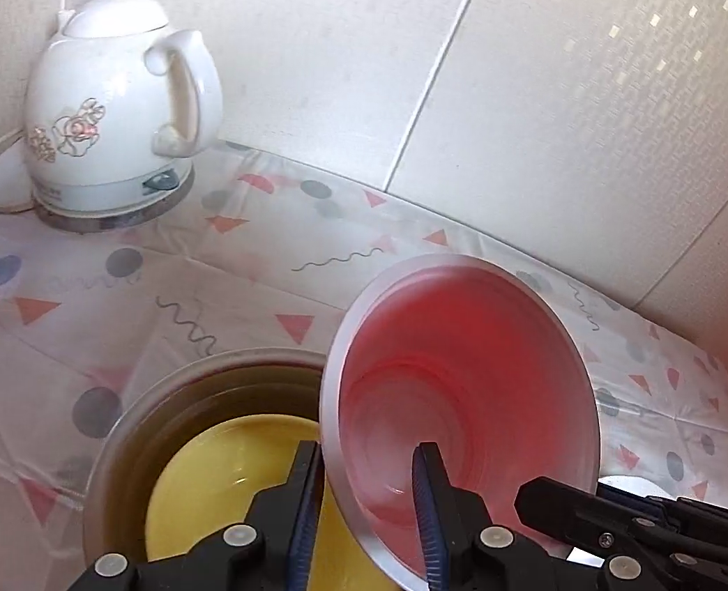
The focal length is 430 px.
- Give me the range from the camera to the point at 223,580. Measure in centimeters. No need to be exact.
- 6 cm
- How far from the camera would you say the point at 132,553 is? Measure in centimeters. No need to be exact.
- 13 cm
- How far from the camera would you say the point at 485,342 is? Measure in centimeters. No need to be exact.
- 17 cm
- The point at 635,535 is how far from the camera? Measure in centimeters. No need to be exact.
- 9 cm
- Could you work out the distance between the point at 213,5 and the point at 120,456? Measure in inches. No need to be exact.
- 15 in
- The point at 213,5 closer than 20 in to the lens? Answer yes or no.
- yes
